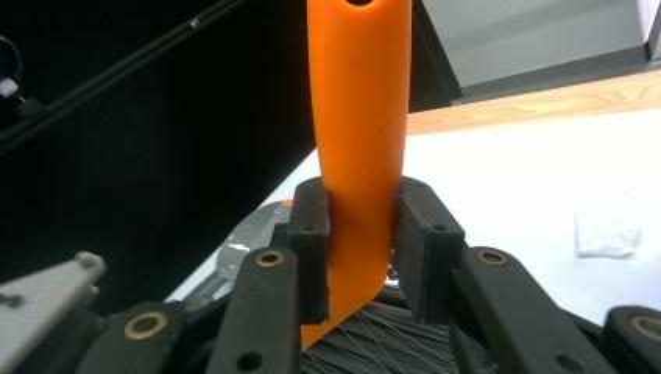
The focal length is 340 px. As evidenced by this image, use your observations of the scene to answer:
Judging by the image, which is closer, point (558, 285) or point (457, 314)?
point (457, 314)

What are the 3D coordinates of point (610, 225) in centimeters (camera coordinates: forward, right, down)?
(22.5, 18.8, 2.6)

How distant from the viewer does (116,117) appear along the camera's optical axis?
85.1 centimetres

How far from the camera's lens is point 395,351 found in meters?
0.241

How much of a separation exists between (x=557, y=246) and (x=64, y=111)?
98.9 centimetres

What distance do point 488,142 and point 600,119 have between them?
99mm

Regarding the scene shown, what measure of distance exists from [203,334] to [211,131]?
0.986 m

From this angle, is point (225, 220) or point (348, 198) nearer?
point (348, 198)

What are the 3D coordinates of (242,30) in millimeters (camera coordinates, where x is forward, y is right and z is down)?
(1031, -267, -477)

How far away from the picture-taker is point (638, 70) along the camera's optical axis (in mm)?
1356

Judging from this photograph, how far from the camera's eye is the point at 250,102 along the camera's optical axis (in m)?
1.044

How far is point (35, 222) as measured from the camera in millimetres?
768

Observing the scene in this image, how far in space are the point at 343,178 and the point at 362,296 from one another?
41 millimetres

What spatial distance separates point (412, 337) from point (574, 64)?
67.19 inches

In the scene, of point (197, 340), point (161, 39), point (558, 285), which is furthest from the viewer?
point (161, 39)

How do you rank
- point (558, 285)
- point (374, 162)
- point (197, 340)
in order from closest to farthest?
point (197, 340), point (374, 162), point (558, 285)

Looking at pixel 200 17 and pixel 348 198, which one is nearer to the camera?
pixel 348 198

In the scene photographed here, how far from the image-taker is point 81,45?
0.825 metres

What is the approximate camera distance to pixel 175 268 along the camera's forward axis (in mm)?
944

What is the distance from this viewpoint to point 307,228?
0.251ft

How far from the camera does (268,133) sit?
1.081m

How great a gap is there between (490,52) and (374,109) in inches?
71.65

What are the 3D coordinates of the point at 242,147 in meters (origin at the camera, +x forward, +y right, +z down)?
(1.033, -0.266, -0.120)
